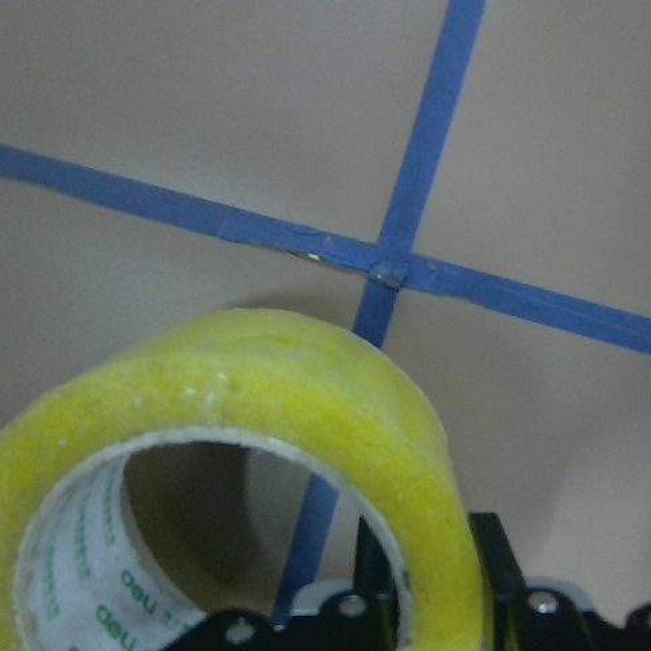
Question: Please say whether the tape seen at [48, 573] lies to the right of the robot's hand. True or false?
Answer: False.

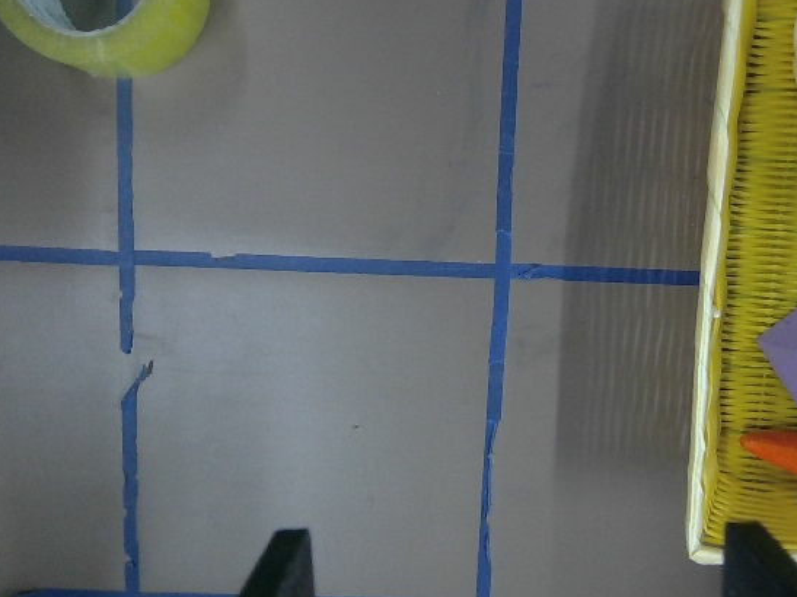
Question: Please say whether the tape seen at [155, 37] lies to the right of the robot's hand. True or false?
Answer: False.

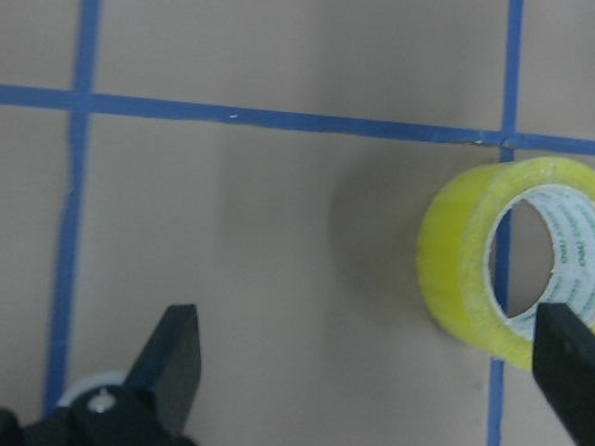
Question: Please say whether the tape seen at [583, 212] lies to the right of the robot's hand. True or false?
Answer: True.

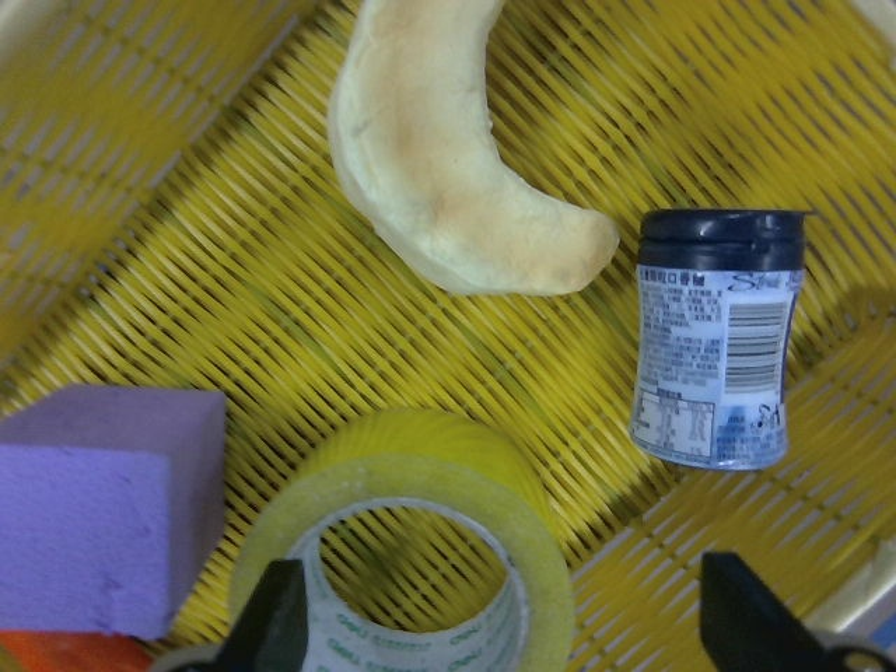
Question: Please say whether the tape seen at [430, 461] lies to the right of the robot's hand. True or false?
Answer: False.

